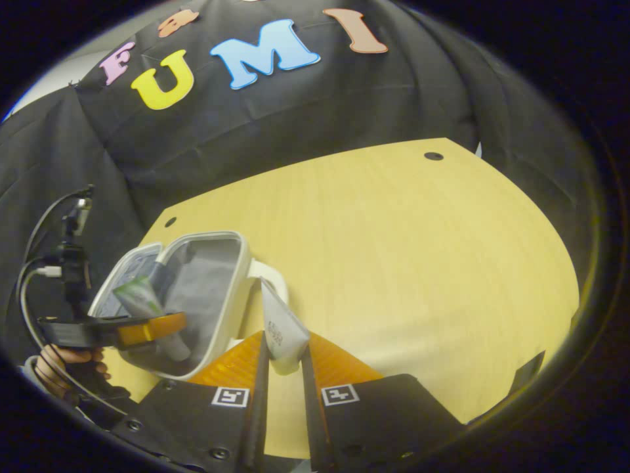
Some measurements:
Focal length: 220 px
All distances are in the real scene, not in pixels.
Q: Straight-line distance, the point at (150,105) to the point at (335,223)?
A: 91.3cm
Q: State how much farther from the camera the point at (150,105) is than the point at (335,223).
A: Around 9.9cm, I think.
Q: Given the point at (163,167) and the point at (375,286), return the one closer to the camera.
A: The point at (375,286).
Q: Range to the point at (231,195)?
A: The depth is 60.1cm.
Q: Determine whether the point at (404,180) is positioned at a distance of less than 80cm from the camera. Write 1 for yes and 0 for no.
A: 1
Q: Now find how far the point at (404,180) is from the point at (231,195).
A: About 49.1cm.
